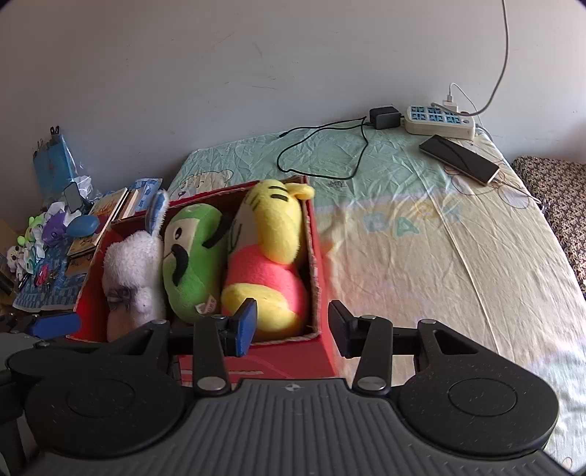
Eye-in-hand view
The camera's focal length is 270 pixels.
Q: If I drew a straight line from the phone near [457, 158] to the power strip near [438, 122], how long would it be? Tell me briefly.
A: About 0.110m.
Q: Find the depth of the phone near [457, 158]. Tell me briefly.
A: That's 0.440m.
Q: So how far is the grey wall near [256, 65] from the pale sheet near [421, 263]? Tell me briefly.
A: Roughly 0.532m.
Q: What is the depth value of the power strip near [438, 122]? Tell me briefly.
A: It's about 0.493m away.
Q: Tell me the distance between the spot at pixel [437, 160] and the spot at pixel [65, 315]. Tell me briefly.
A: Roughly 0.592m in a straight line.
